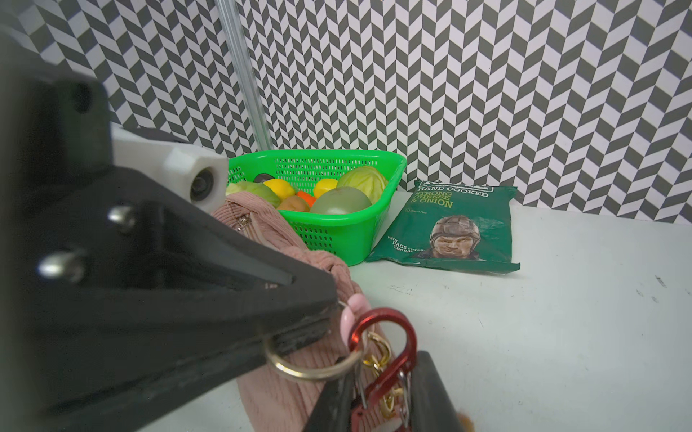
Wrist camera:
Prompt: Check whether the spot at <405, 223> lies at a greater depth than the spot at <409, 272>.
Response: Yes

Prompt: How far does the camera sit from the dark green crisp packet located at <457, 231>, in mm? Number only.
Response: 343

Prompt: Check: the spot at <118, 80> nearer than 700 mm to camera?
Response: Yes

